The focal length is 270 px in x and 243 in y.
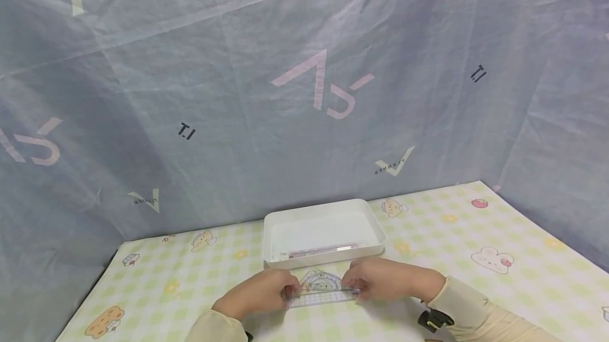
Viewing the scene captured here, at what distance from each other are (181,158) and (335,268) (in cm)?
41.6

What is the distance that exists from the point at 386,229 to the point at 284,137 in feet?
1.11

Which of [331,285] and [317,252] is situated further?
[317,252]

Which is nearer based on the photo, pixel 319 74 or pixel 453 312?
pixel 453 312

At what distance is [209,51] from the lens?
455 millimetres

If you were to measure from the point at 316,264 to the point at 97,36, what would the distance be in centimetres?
59.7

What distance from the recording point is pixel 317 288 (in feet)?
1.67

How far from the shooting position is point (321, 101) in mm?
528

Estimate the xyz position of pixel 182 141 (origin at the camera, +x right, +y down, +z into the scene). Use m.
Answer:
(-0.251, -0.067, 0.549)

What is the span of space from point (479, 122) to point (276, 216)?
557 mm

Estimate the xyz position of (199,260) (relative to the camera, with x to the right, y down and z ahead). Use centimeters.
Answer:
(-25.5, 24.2, 63.5)

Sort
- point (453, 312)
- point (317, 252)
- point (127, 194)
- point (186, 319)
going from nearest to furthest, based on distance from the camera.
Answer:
point (453, 312) → point (186, 319) → point (317, 252) → point (127, 194)

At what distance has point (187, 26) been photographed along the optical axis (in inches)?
17.16

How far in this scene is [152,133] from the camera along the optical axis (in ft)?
1.76

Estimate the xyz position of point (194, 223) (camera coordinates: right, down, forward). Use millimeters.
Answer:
(-300, 159, 721)

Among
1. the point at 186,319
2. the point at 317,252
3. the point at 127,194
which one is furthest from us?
the point at 127,194

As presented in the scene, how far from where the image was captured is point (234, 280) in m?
0.56

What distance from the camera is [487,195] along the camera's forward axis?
0.70m

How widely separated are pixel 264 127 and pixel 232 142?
0.08m

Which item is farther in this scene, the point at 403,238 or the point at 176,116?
the point at 403,238

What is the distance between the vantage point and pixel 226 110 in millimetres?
518

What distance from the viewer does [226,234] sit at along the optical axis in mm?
710

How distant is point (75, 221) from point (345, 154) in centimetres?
61.9
